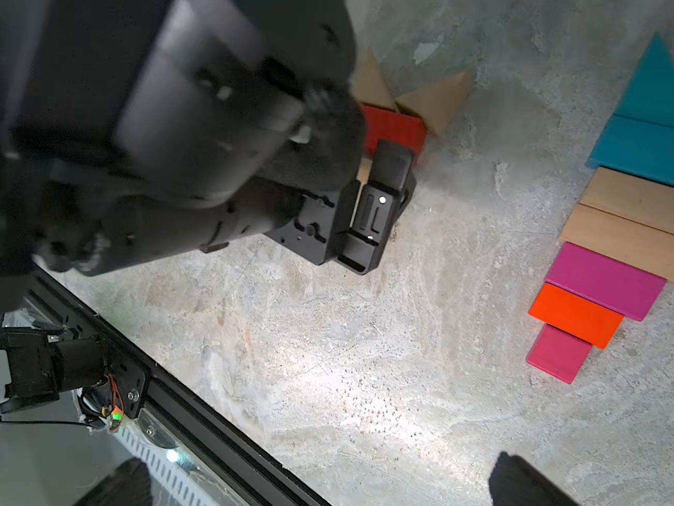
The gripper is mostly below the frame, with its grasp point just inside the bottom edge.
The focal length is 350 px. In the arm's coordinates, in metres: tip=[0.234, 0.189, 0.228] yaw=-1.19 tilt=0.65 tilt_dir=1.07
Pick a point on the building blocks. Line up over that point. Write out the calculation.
Building blocks: at (648, 213)
Spot straight below the gripper: (433, 375)
Offset right in the picture ~ 0.136 m
Offset up in the picture ~ 0.110 m
Picture right, in the arm's axes = (cos(yaw), sin(yaw)) = (cos(-1.19), sin(-1.19)) = (0.372, -0.928)
Picture up, in the arm's axes = (-sin(yaw), cos(yaw)) = (0.928, 0.372)
Move = offset right * picture right + offset up * picture up = 0.136 * (0.372, -0.928) + 0.110 * (0.928, 0.372) = (0.153, -0.085) m
Target = tip + move = (0.234, 0.189) + (0.153, -0.085) = (0.387, 0.104) m
Length of the move = sqrt(0.153**2 + (-0.085)**2) = 0.175 m
Already lined up (within 0.02 m)? 0.175 >= 0.02, so no
